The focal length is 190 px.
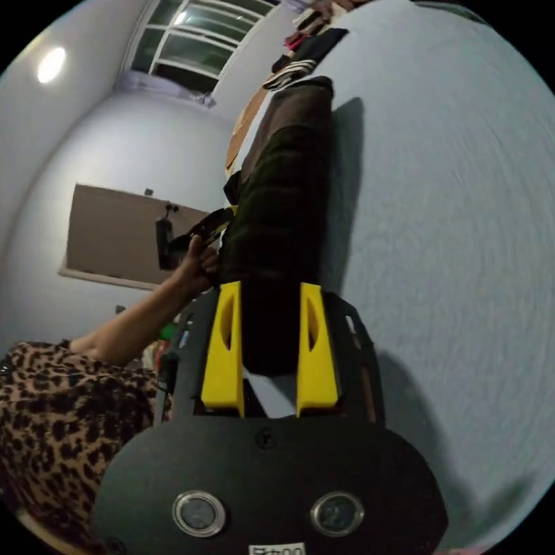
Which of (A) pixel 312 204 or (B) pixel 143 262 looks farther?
(B) pixel 143 262

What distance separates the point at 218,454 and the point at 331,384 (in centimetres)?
4.6

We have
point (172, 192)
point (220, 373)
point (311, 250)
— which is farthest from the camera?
point (172, 192)

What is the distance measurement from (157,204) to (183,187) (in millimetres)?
906

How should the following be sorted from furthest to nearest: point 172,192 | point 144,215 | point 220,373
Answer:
point 172,192 → point 144,215 → point 220,373

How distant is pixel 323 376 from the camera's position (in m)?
0.066

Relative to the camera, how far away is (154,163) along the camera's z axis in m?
2.147

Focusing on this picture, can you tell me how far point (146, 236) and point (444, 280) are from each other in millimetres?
2166

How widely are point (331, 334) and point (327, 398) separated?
31mm

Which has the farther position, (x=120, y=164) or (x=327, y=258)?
(x=120, y=164)

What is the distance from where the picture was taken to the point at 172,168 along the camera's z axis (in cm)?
228.9

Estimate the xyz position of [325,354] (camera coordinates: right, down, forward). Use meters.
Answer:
(0.020, 0.032, 0.074)

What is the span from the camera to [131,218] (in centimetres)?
153.4

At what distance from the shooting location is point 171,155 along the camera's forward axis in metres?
2.296

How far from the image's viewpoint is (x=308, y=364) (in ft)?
0.231

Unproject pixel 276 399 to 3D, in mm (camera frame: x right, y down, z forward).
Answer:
(0, 171, 236)

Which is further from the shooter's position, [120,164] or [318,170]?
[120,164]

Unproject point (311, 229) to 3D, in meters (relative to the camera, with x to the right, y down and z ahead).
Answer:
(0.034, -0.048, 0.187)

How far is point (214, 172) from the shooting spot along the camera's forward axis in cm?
263.8

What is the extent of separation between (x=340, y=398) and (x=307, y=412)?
1.3cm

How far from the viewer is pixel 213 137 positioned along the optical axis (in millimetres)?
2698

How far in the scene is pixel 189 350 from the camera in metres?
0.072

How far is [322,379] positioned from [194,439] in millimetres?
49
